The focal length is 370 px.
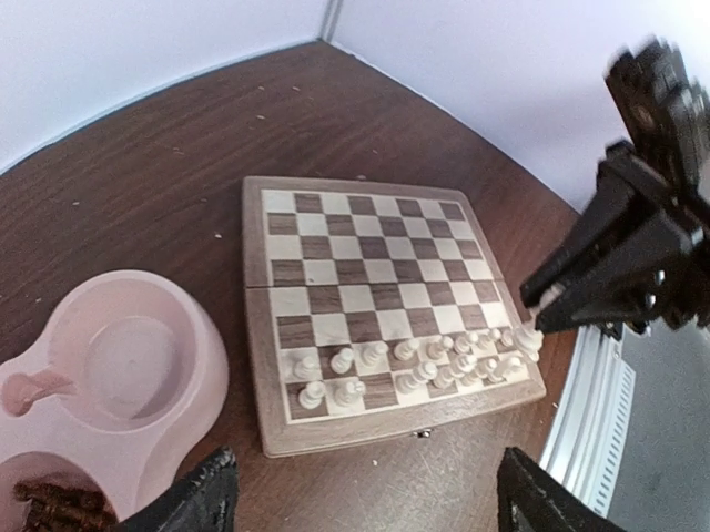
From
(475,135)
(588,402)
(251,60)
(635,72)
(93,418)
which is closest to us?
(635,72)

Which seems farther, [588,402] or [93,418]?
[588,402]

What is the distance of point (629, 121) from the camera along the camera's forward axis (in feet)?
0.390

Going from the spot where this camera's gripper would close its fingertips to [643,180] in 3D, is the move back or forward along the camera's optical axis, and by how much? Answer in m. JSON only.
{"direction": "forward", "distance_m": 0.052}

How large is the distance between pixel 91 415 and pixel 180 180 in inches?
10.91

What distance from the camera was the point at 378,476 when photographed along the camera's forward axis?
286 millimetres

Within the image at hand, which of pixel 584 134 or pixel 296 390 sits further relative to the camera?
pixel 584 134

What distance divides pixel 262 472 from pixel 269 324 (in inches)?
4.86

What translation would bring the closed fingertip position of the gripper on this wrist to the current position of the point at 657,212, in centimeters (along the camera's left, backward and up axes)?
(-13.6, -4.3, 8.3)

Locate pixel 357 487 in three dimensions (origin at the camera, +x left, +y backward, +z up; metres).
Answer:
(0.006, -0.276, -0.174)

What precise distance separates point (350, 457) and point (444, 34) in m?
0.732

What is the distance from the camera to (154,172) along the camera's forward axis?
38.2cm

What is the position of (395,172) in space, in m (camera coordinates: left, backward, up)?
(-0.042, -0.507, 0.146)

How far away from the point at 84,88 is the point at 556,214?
77.4 cm

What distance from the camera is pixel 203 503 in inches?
2.75

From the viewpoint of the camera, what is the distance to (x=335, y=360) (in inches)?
11.60

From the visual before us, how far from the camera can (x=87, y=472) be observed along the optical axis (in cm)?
17.5

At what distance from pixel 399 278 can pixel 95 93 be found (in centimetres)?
49.2

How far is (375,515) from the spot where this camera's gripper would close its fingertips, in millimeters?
225

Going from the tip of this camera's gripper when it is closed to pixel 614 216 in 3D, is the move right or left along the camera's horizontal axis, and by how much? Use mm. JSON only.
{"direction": "right", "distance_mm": 117}

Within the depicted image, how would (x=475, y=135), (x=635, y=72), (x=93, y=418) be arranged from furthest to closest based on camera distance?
(x=475, y=135)
(x=93, y=418)
(x=635, y=72)

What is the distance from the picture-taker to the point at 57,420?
0.184 m

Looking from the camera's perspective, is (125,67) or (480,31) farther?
(480,31)

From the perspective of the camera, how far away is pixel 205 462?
0.080 meters

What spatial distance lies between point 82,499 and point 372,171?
483mm

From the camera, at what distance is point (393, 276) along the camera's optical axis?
37.3cm

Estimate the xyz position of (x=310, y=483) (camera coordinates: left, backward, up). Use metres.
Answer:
(0.044, -0.267, -0.166)
